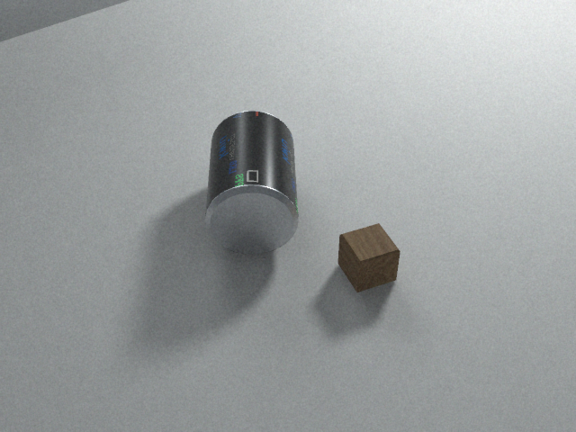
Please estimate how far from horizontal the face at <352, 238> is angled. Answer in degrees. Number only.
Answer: 0
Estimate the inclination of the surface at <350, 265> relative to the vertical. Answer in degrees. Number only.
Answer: 0
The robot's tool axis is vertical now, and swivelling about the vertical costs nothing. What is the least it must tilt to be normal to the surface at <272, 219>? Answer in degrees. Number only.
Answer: 90
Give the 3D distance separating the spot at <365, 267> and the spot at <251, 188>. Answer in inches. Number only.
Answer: 4.2
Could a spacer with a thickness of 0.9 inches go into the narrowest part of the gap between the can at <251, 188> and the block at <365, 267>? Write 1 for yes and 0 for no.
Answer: 1
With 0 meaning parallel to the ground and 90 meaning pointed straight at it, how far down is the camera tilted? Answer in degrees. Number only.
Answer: 42
